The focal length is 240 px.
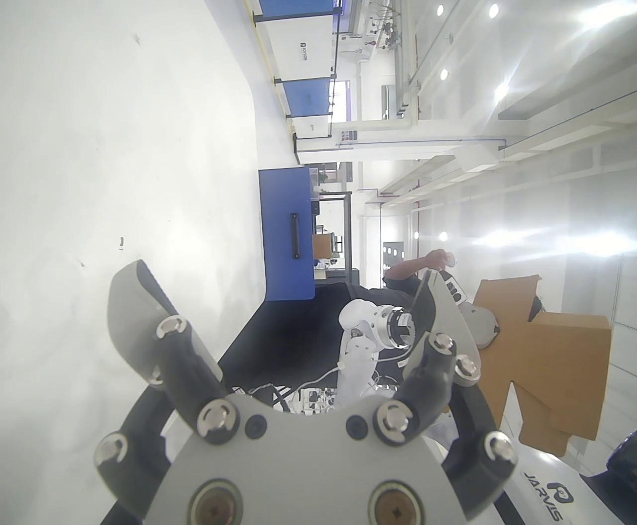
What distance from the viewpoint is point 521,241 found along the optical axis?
16.717 feet

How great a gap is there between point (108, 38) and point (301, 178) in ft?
1.771

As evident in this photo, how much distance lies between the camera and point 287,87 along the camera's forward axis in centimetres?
437.6

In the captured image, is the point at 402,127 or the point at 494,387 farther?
the point at 402,127

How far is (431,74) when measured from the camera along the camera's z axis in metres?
4.995

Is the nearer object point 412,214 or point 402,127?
point 402,127

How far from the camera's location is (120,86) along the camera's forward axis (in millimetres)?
205

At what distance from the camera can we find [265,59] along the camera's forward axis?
3.560m

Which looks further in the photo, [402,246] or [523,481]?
[402,246]

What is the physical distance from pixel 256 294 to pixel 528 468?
61.5 cm

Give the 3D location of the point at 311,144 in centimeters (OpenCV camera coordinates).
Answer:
(5.7, -311.6, 622.4)

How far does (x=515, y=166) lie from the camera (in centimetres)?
503.6

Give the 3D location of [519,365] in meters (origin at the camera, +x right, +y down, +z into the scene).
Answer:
(0.234, 0.115, 0.251)

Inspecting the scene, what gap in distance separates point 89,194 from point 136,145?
82 millimetres

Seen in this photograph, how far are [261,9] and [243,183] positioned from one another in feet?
12.437

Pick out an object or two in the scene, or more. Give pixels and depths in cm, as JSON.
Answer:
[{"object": "carton", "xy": [558, 357], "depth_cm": 22.8}]

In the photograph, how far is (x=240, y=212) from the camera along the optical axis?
1.748ft

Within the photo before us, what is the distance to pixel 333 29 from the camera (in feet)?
10.986
